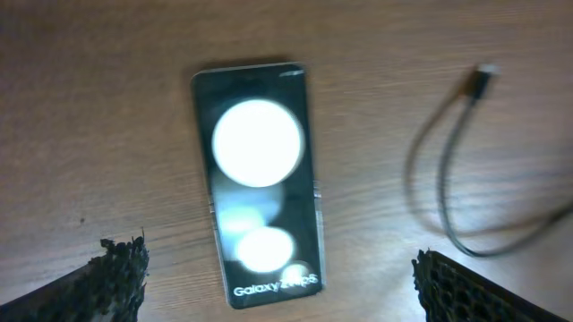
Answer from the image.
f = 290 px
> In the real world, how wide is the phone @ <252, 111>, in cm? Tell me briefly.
The breadth of the phone @ <252, 111> is about 7.0 centimetres.
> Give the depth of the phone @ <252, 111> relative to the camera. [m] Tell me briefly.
The phone @ <252, 111> has a depth from the camera of 0.180 metres.
